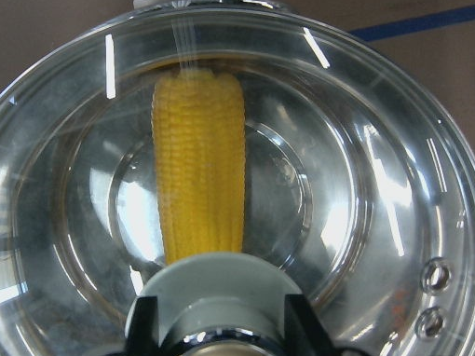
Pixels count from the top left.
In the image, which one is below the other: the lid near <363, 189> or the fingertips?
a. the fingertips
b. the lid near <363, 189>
a. the fingertips
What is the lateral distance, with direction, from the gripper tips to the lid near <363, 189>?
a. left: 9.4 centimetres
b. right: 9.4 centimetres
b. right: 9.4 centimetres
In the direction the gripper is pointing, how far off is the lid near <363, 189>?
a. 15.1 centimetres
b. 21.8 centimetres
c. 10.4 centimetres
c. 10.4 centimetres
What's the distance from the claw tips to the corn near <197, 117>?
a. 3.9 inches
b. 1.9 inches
a. 3.9 inches
